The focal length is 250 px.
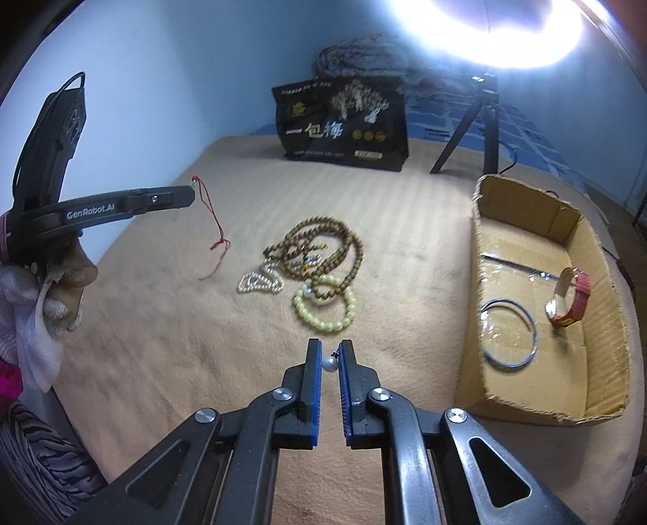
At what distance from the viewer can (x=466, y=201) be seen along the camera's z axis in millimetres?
307

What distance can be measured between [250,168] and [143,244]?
25.8 centimetres

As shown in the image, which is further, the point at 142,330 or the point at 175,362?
the point at 142,330

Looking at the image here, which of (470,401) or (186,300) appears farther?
(186,300)

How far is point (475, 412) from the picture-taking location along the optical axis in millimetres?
134

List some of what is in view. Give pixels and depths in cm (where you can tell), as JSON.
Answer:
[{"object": "cardboard box", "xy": [477, 282], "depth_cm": 15.4}, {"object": "red cord", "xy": [222, 240]}, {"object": "small pearl", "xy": [328, 364], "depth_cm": 11.9}]

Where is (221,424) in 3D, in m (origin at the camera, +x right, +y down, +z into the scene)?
(-0.034, 0.047, 0.065)

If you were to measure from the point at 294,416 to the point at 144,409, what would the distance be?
235 millimetres

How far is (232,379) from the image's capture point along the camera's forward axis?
20.1 cm

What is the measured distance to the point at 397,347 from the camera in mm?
198

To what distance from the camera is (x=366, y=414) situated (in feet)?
0.244

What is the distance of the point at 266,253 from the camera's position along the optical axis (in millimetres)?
266

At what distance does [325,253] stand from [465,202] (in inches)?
8.70

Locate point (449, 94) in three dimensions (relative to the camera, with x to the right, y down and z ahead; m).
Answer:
(0.514, -0.772, 0.719)

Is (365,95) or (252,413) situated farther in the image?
(365,95)

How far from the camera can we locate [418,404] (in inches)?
6.52

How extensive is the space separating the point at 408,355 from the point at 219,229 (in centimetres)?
30.2

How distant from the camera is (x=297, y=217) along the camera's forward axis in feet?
1.067
